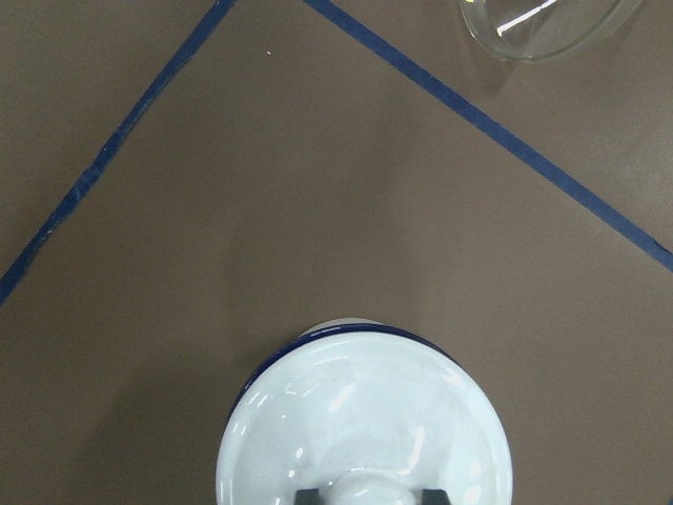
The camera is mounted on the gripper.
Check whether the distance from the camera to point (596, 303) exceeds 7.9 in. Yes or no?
yes
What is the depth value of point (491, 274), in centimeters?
approx. 29.2 cm
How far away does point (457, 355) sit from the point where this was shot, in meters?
approx. 0.291 m
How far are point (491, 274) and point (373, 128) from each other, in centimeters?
approx. 11.2 cm
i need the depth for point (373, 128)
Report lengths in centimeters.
approx. 29.4 cm
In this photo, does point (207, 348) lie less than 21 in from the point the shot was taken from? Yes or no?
yes
